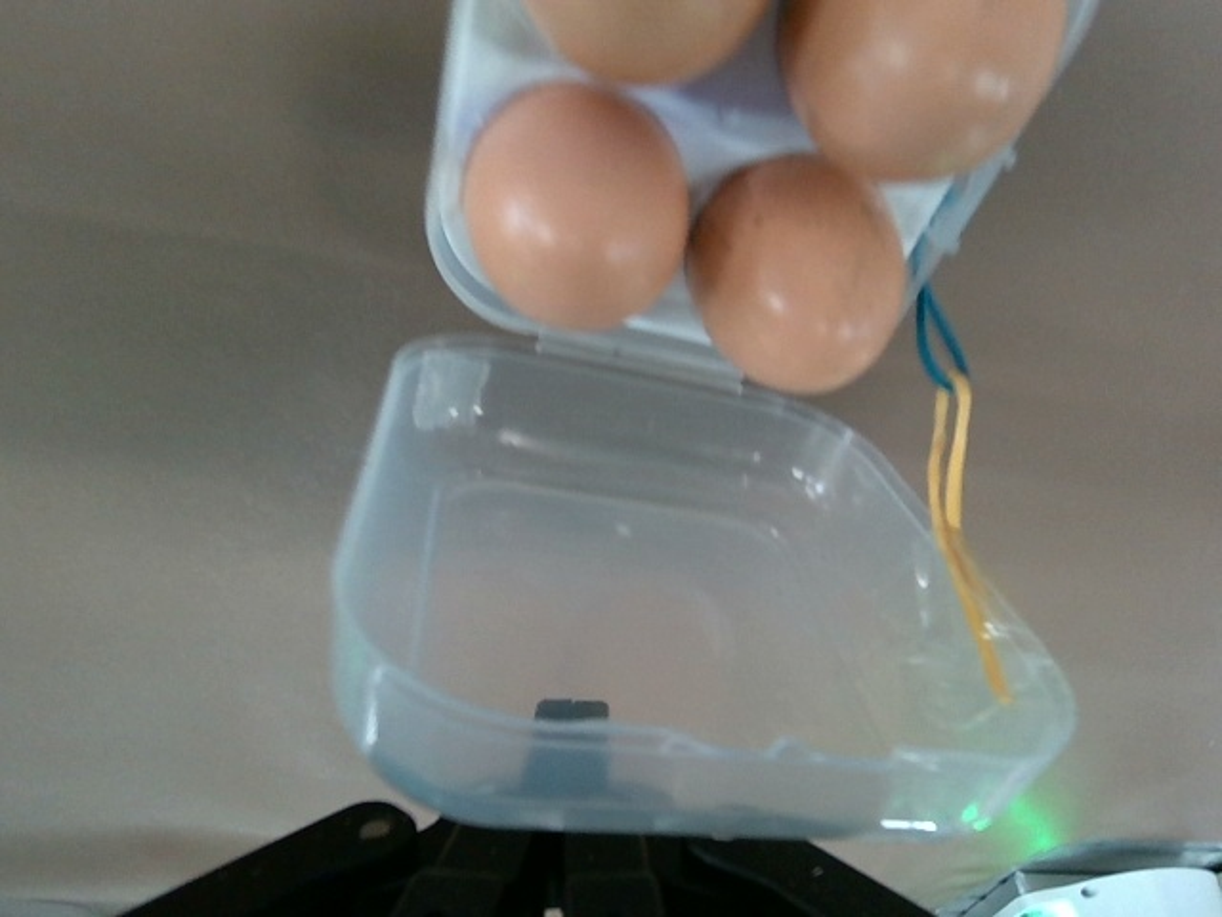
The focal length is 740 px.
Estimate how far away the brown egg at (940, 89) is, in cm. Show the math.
True size ≈ 4.2 cm
Edge pixels: (789, 89), (1047, 89)
Size in pixels = 1047 - 789 = 258 px
Depth = focal length * true size / size in pixels = 740 * 4.2 / 258 = 12.0 cm
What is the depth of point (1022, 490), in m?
0.261
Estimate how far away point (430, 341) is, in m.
0.199
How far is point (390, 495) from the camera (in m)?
0.214
